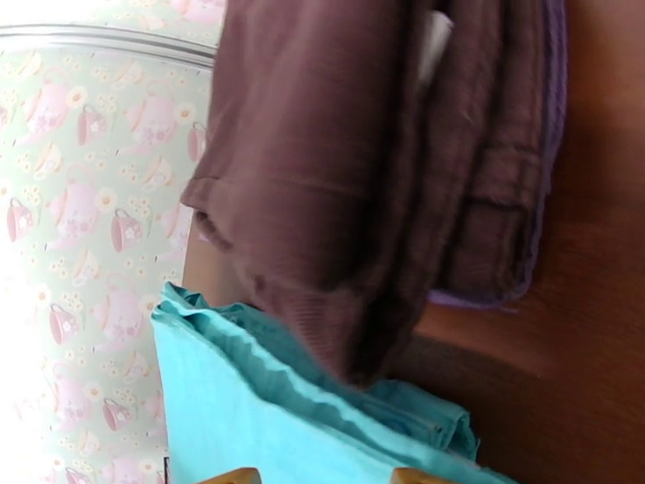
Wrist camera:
Operator: Need the vertical delta between the gripper's pointing axis and the dark brown folded cloth near (341,176) in end-effector coordinates. (in centimetres)
Robot: up: 7
